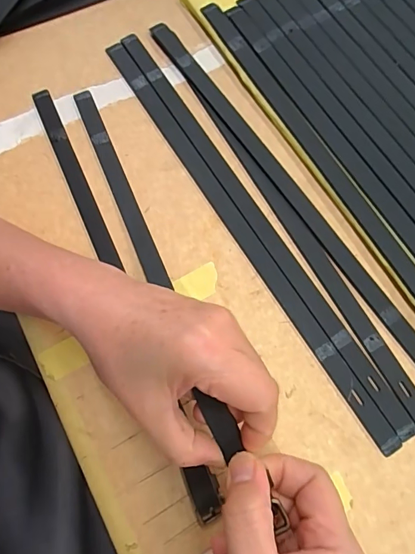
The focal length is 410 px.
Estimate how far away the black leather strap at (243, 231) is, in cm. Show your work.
Edges: (120, 43), (399, 449)
Physical span ≈ 40.1 cm
Apparent span = √((399 − 120)² + (449 − 43)²) = 493 px
Depth = focal length × physical span ÷ apparent span = 410 × 40.1 ÷ 493 = 33.3 cm
